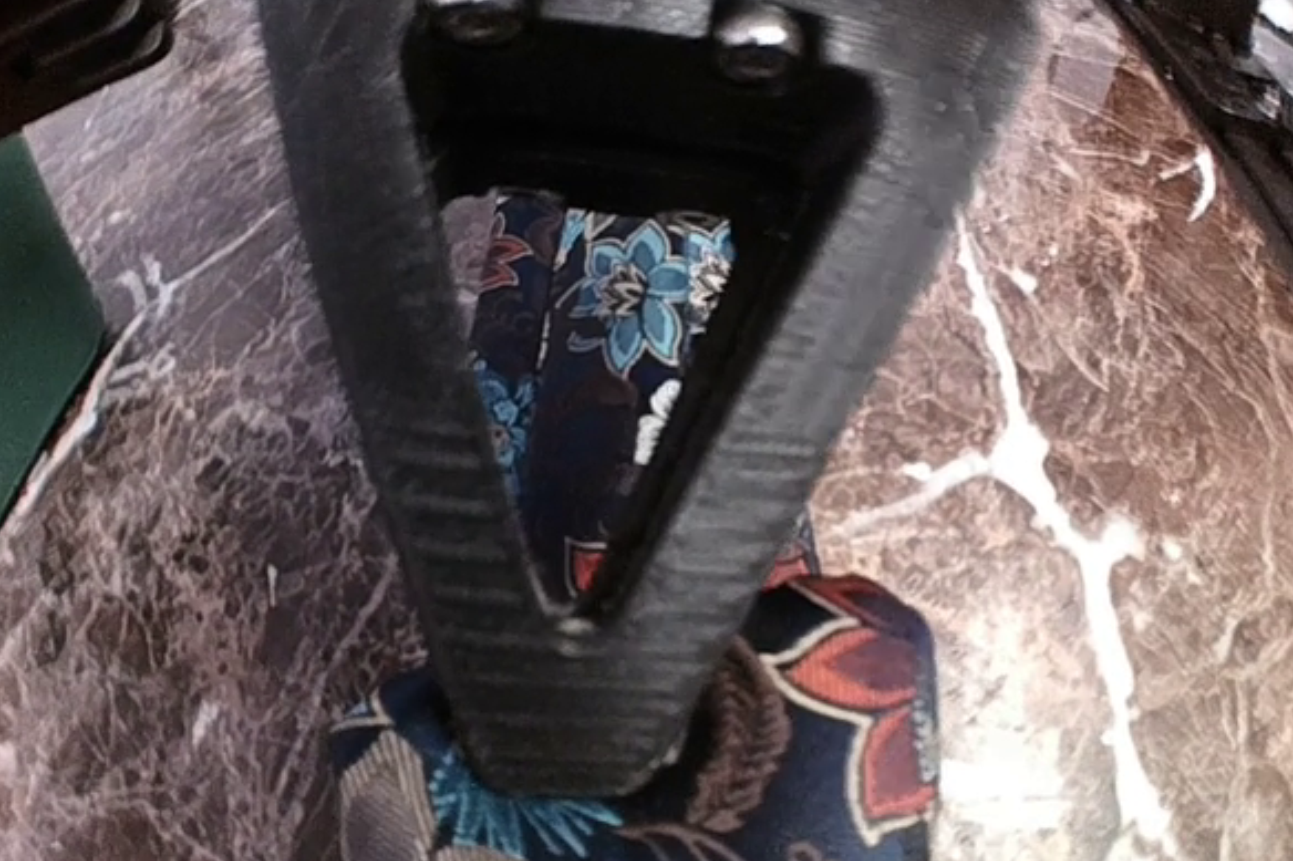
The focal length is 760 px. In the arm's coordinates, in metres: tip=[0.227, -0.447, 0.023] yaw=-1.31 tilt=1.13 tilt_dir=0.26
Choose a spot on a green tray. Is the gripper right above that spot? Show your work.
Green tray: pixel (32, 322)
Spot straight below the gripper: (668, 782)
Offset right in the picture ≈ -0.145 m
Offset up in the picture ≈ 0.080 m
Picture right, in the arm's axes = (cos(yaw), sin(yaw)) = (cos(-1.31), sin(-1.31)) = (0.258, -0.966)
Picture up, in the arm's axes = (-sin(yaw), cos(yaw)) = (0.966, 0.258)
Move = offset right · picture right + offset up · picture up = -0.145 · (0.258, -0.966) + 0.080 · (0.966, 0.258) = (0.040, 0.161) m
New position = tip + move = (0.227, -0.447) + (0.040, 0.161) = (0.267, -0.286) m
Distance to move = √(0.040² + 0.161²) = 0.166 m
Lined up (within 0.02 m)? 0.166 ≥ 0.02, so no
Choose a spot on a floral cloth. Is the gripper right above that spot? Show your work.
Floral cloth: pixel (793, 797)
Spot straight below the gripper: (668, 782)
Offset right in the picture ≈ 0.011 m
Offset up in the picture ≈ -0.009 m
Picture right, in the arm's axes = (cos(yaw), sin(yaw)) = (cos(-1.31), sin(-1.31)) = (0.258, -0.966)
Picture up, in the arm's axes = (-sin(yaw), cos(yaw)) = (0.966, 0.258)
Move = offset right · picture right + offset up · picture up = 0.011 · (0.258, -0.966) + (-0.009) · (0.966, 0.258) = (-0.006, -0.013) m
New position = tip + move = (0.227, -0.447) + (-0.006, -0.013) = (0.221, -0.460) m
Distance to move = √((-0.006)² + (-0.013)²) = 0.014 m
Lined up (within 0.02 m)? 0.014 < 0.02, so yes
